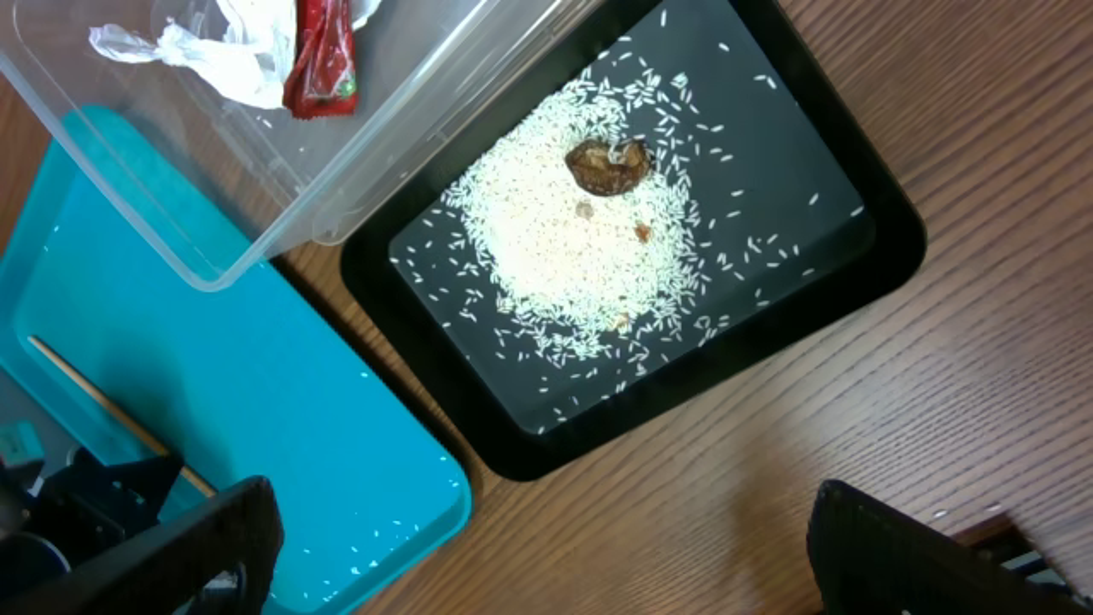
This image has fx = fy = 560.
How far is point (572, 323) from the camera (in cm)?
34.6
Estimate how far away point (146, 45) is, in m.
0.328
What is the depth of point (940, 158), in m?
0.265
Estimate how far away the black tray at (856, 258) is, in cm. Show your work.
Actual span ~ 28.4 cm
Opposite edges: (414, 368), (832, 90)
Apparent span = sqrt((832 - 414)**2 + (368 - 90)**2) = 502 px
Depth = focal length * actual span / apparent span = 560 * 28.4 / 502 = 31.7 cm
